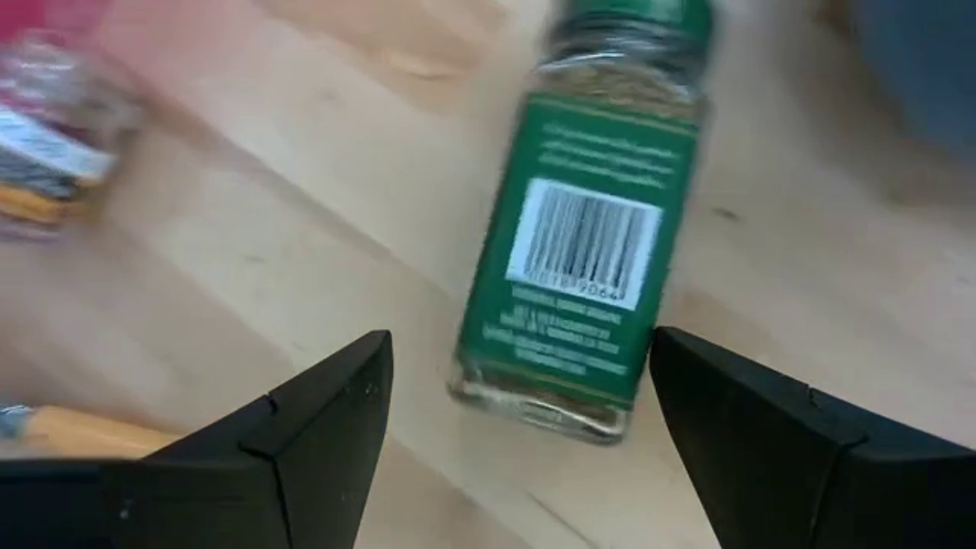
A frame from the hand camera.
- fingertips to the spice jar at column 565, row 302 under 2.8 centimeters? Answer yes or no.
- yes
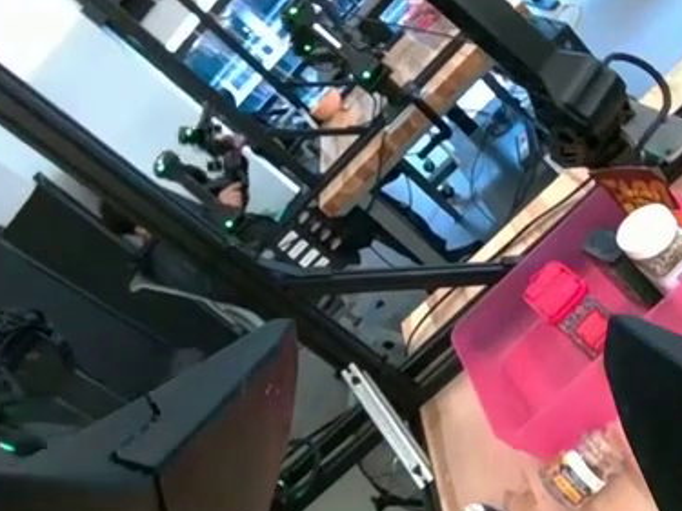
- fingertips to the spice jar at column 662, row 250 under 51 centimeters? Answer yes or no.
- yes
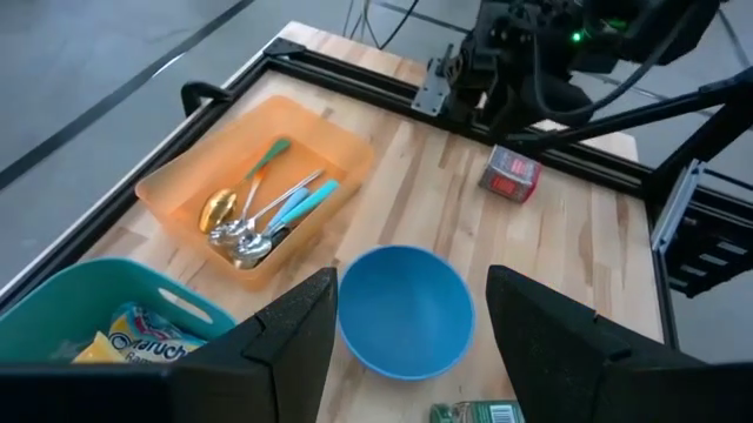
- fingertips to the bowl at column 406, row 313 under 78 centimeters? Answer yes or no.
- yes
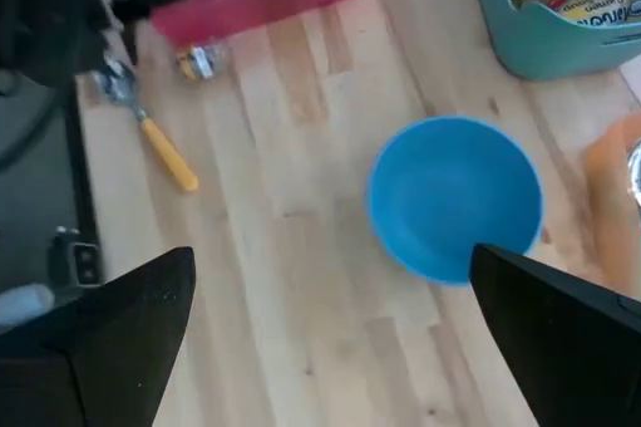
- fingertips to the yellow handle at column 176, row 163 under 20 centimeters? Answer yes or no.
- no
